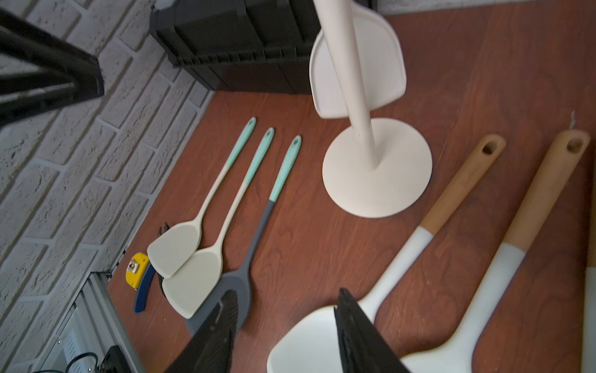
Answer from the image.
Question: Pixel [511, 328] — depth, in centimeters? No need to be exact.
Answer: Approximately 19 cm

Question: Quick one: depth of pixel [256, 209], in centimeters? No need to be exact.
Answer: Approximately 36 cm

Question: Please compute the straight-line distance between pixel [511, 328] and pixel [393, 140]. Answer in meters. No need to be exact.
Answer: Approximately 0.21 m

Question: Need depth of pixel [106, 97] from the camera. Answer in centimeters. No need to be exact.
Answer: Approximately 45 cm

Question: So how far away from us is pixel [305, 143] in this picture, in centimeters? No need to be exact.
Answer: Approximately 36 cm

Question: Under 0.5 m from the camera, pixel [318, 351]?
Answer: Yes

